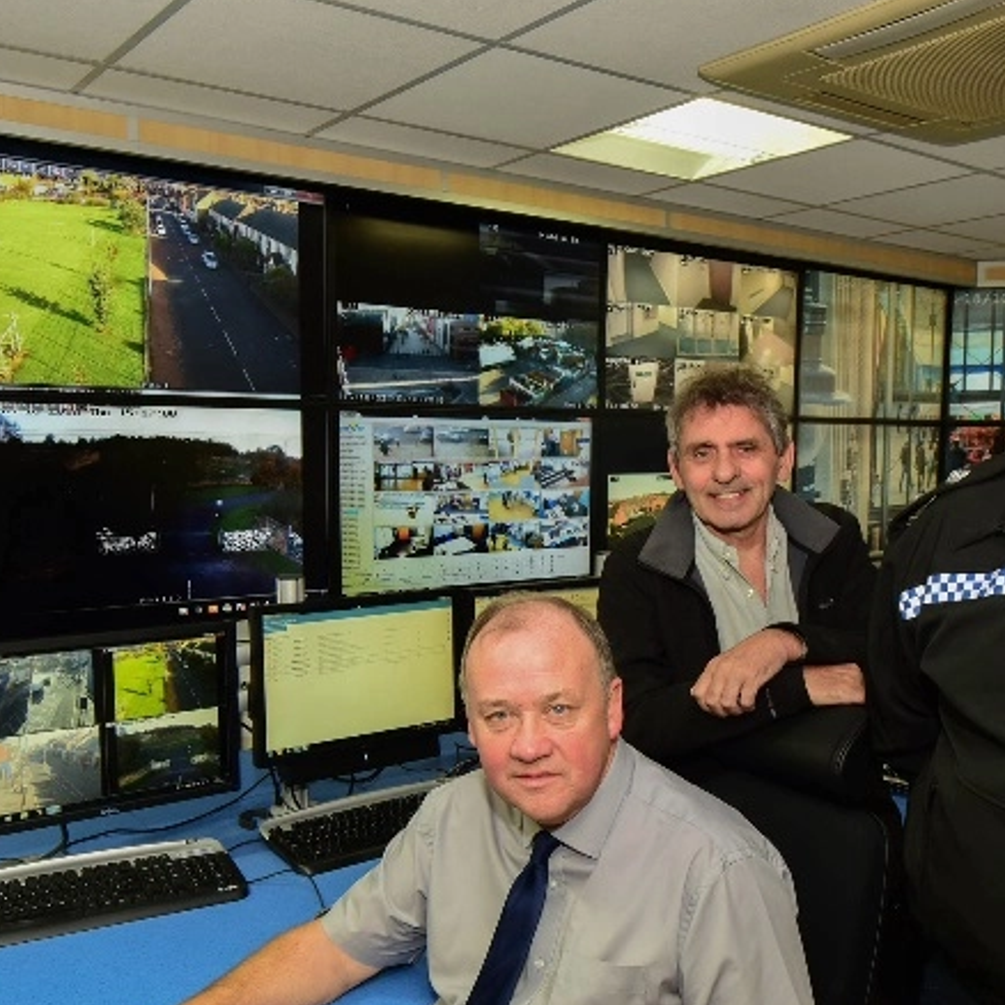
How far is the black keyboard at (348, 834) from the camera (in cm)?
220.5
